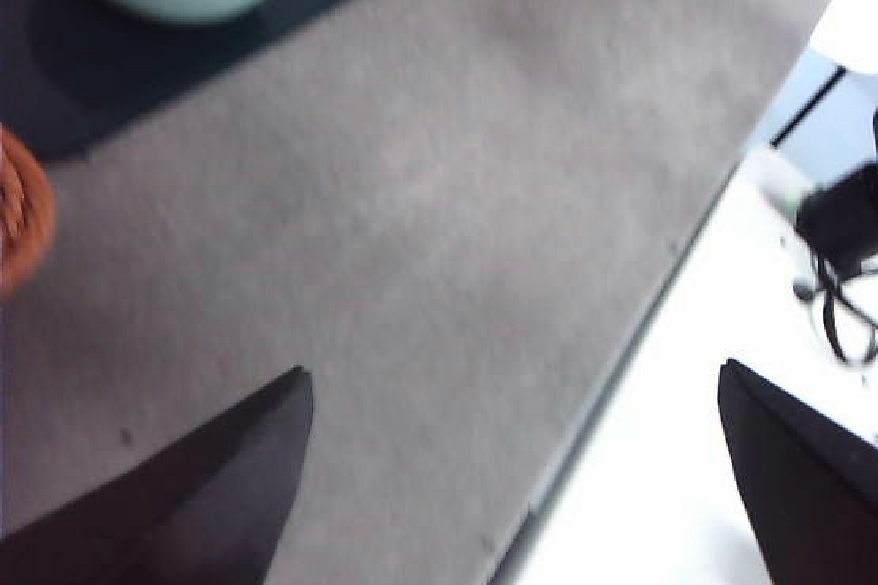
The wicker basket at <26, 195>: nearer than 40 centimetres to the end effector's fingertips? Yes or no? yes
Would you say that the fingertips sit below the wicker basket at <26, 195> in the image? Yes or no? yes
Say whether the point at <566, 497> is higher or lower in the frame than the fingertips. lower
